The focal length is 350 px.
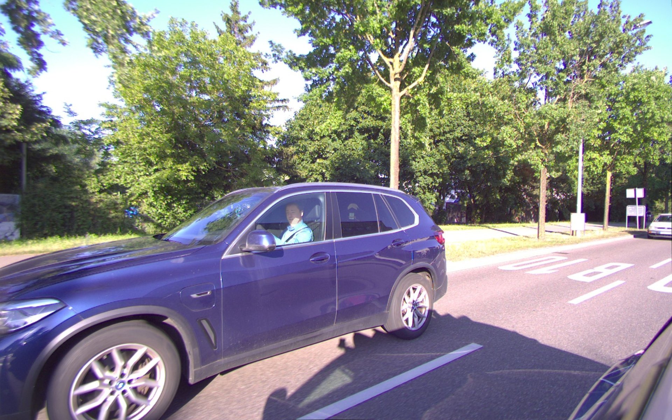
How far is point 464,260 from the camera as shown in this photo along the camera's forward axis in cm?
904

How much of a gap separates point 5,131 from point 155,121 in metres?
5.05

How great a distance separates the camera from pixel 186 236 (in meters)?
3.47

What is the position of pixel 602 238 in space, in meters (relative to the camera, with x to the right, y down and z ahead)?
(12.52, 1.45, 16.06)

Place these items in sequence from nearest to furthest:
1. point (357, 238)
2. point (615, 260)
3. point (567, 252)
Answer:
1. point (357, 238)
2. point (615, 260)
3. point (567, 252)

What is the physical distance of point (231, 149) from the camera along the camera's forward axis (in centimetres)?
1787

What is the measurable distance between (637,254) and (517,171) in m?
21.5

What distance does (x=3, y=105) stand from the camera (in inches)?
456

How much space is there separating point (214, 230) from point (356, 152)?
19.5 m

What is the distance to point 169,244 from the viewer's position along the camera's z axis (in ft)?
9.82

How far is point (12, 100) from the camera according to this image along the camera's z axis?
13.5 m

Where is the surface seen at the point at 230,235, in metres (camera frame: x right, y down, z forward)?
(-0.98, 0.27, 3.37)

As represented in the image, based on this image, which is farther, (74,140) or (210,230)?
(74,140)

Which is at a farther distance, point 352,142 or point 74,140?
point 352,142

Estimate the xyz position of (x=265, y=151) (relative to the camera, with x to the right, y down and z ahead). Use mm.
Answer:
(-3027, -2392, 15886)

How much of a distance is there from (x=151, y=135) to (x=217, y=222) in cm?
1378

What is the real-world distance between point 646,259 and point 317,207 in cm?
1162

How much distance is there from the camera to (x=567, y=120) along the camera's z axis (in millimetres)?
13939

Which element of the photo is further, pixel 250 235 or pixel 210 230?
pixel 210 230

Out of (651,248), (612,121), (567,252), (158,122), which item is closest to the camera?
(567,252)

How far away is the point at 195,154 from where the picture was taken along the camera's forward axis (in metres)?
16.3

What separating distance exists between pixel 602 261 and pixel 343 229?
32.5 ft

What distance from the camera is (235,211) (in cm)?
431
